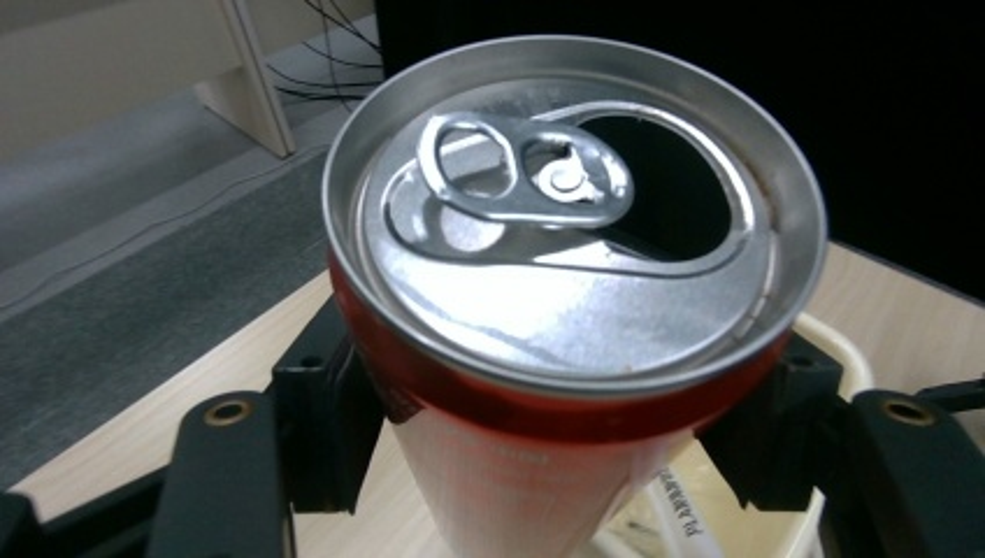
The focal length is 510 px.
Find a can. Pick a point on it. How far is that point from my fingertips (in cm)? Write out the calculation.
Where the fingertips would meet: pixel (535, 312), depth ≈ 11.4 cm
Can: pixel (577, 226), depth ≈ 6.7 cm
Ahead = object depth − fingertip depth = 6.7 − 11.4 = -4.7 cm
Right of the fingertips ≈ 0.2 cm
Down from the fingertips ≈ -1.4 cm
Distance = √(ahead² + right² + down²) = √((-4.7)² + 0.2² + (-1.4)²) = 4.9 cm
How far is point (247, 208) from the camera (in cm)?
151.9
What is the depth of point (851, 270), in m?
0.461
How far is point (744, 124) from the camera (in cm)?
8.0
